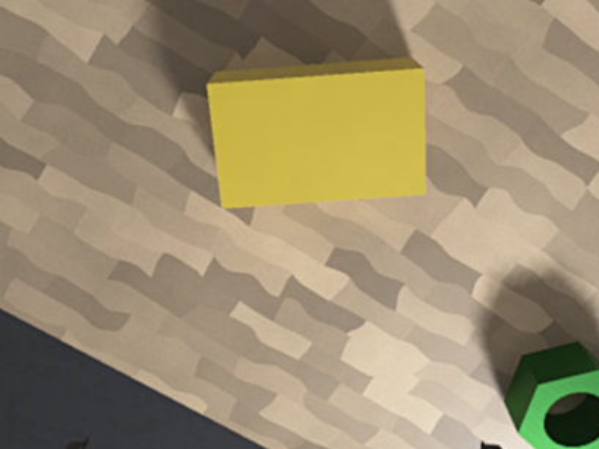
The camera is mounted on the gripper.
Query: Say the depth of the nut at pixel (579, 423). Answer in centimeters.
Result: 27.3 cm
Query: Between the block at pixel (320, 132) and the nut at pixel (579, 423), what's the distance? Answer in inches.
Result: 6.3 in
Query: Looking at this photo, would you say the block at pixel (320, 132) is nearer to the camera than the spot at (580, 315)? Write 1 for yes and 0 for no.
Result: 1
